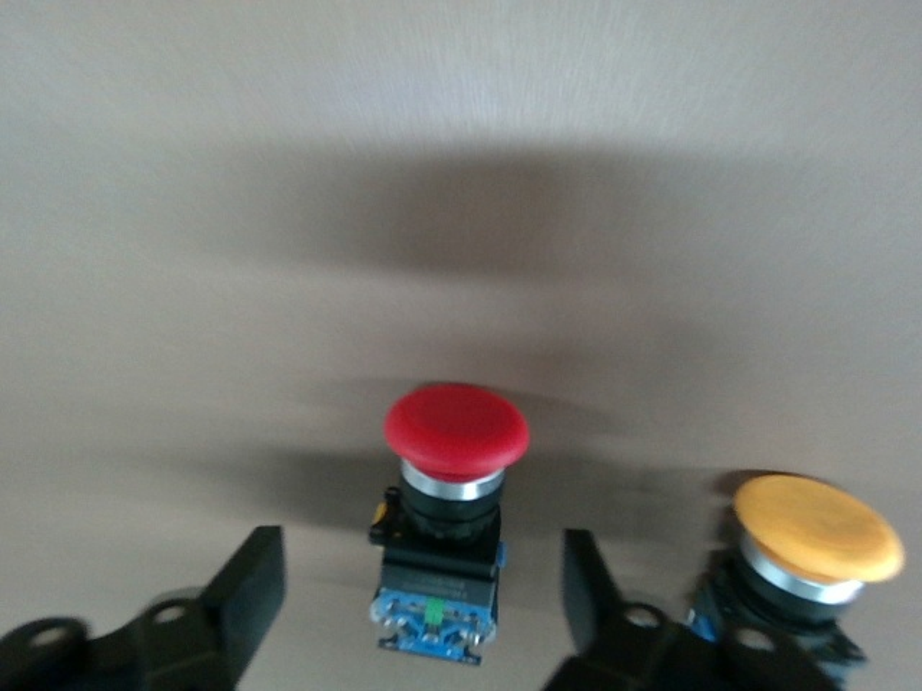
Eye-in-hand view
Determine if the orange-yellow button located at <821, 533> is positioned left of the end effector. no
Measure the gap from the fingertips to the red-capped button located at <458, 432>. around 1.6 inches
